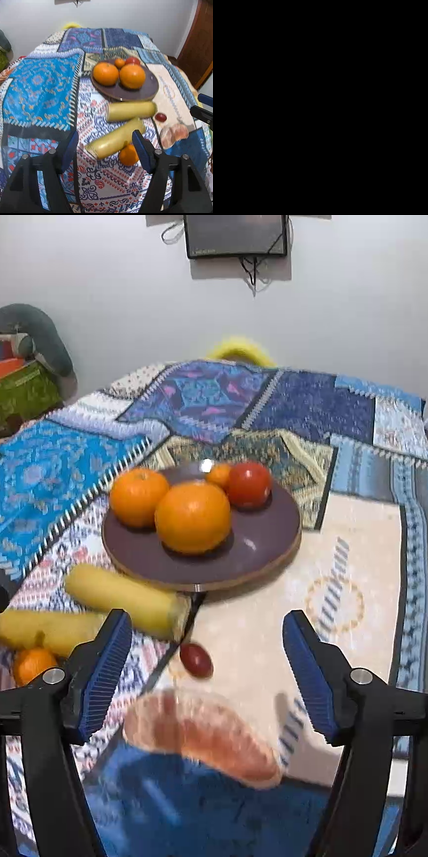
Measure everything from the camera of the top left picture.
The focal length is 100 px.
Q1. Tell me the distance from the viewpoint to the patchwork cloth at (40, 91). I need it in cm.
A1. 20.9 centimeters

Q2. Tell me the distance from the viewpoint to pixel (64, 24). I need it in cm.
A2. 82.3 centimeters

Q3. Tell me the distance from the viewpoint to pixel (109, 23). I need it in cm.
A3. 96.9 centimeters

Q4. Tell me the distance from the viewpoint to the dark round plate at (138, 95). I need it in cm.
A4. 24.0 centimeters

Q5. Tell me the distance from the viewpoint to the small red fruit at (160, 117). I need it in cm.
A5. 20.7 centimeters

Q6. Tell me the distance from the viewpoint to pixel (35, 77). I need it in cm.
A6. 22.0 centimeters

